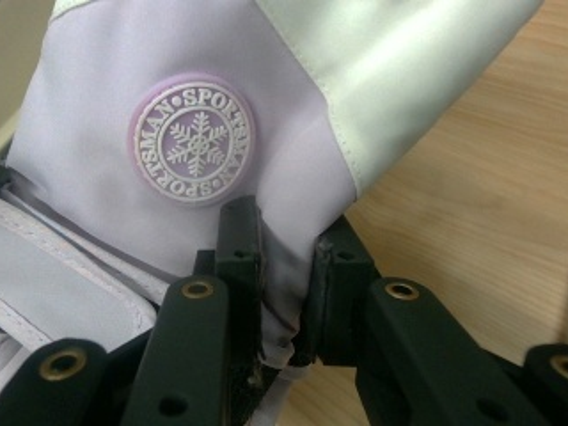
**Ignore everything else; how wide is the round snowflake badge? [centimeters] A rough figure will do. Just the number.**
3

